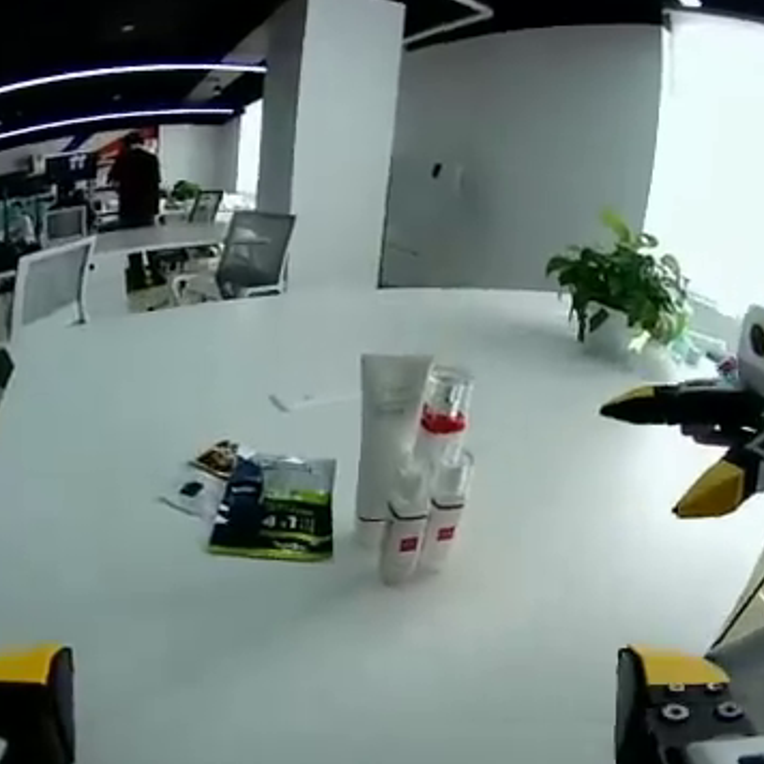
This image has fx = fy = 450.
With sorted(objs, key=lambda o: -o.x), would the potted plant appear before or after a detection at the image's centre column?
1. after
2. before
2
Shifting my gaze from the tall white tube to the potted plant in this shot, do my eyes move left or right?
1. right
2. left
1
